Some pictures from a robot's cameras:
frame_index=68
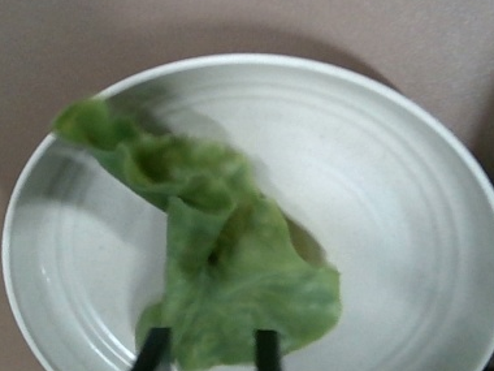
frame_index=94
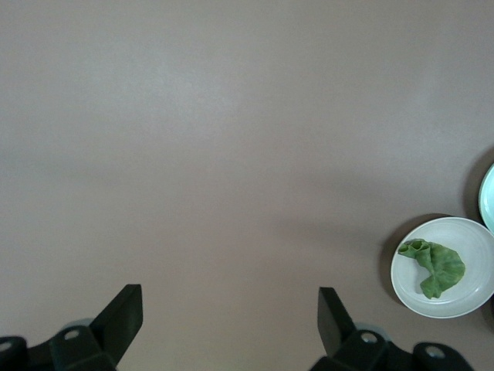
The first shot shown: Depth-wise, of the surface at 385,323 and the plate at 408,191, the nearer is the plate at 408,191.
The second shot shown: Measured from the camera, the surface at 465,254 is 55 cm away.
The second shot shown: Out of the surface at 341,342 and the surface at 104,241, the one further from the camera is the surface at 104,241.
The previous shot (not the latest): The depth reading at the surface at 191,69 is 16 cm.
